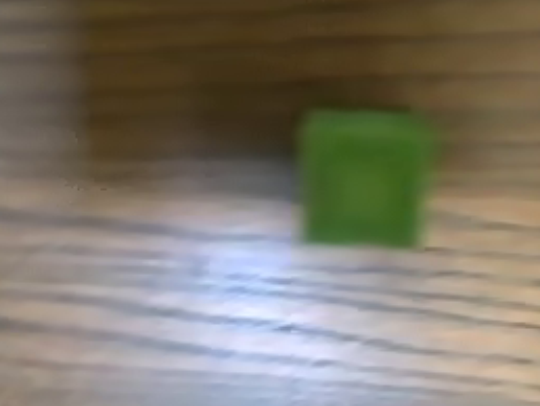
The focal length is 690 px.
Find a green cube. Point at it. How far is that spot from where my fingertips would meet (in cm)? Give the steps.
Where the fingertips would meet: at (294, 384), depth: about 9.8 cm
Green cube: at (365, 178), depth: about 14.5 cm
Forward = object depth - fingertip depth = 14.5 - 9.8 = 4.7 cm
Right of the fingertips: about 1.5 cm
Down from the fingertips: about -3.0 cm
Total distance = sqrt(forward^2 + right^2 + down^2) = sqrt(4.7^2 + 1.5^2 + (-3.0)^2) = 5.8 cm
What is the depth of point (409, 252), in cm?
17.5
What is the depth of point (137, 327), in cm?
18.2
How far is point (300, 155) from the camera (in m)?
0.17
